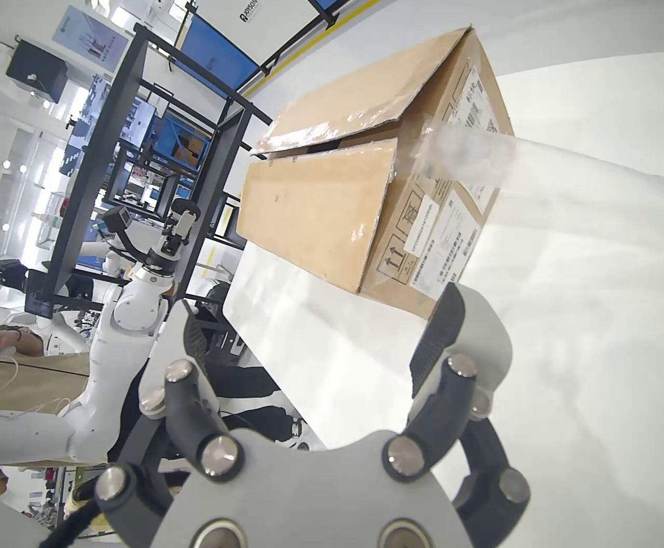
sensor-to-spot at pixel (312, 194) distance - 26.2 cm
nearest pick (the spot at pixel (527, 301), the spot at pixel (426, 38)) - the spot at pixel (527, 301)
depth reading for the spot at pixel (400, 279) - 23.0 cm
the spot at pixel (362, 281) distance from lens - 20.4 cm
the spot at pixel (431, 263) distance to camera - 25.1 cm
